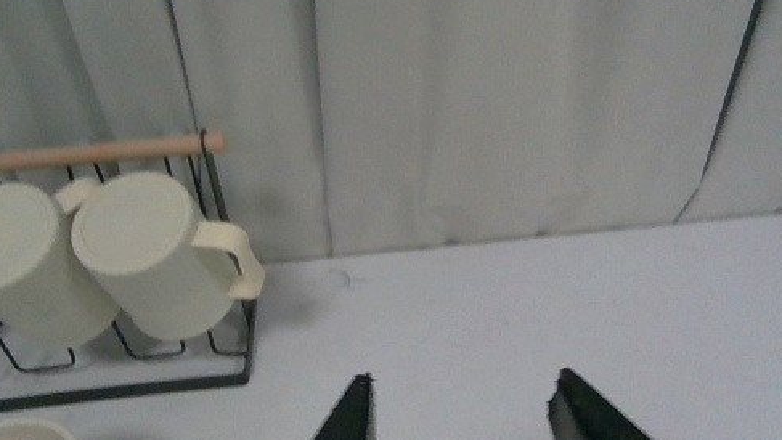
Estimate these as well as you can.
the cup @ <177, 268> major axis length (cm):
11.7
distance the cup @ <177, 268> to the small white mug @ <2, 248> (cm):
10.2
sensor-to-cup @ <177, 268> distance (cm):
38.6
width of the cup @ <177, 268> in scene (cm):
7.0
